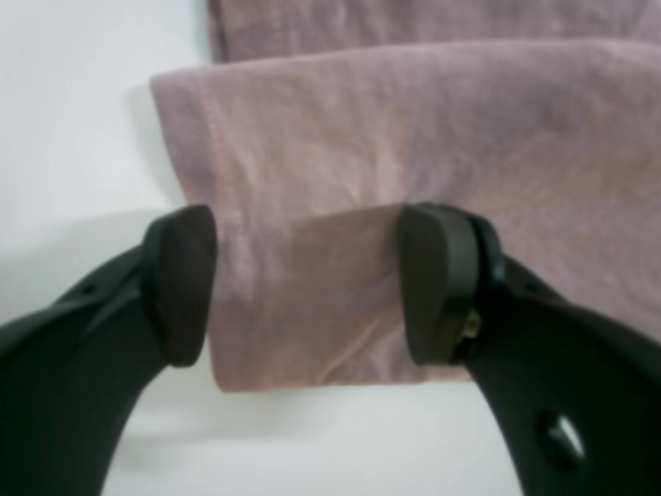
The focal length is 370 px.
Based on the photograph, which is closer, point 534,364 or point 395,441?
point 534,364

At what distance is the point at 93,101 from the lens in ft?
0.40

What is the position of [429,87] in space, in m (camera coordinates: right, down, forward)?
(0.028, -0.046, 0.107)

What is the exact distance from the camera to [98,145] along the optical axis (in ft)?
0.41

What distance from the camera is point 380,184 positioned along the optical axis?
11.1cm

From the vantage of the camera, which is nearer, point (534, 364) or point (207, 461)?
point (534, 364)

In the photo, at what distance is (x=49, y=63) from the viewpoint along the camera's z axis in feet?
0.40

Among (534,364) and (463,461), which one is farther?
(463,461)

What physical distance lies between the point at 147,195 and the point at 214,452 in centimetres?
10.2

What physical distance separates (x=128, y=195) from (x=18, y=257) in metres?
0.06

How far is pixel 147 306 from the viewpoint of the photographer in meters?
0.08

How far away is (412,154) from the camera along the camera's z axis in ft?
0.36

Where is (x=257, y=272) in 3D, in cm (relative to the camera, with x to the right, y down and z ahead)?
(-2.2, 0.7, 11.3)

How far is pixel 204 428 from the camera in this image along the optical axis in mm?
144

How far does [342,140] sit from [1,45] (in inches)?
4.83

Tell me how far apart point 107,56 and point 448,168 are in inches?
4.47

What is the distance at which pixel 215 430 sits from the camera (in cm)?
14.3

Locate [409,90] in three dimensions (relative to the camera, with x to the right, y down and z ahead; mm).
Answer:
(22, -45, 107)

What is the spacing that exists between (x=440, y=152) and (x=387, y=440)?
9.7 centimetres

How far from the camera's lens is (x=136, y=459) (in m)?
0.15

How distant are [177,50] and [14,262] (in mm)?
103
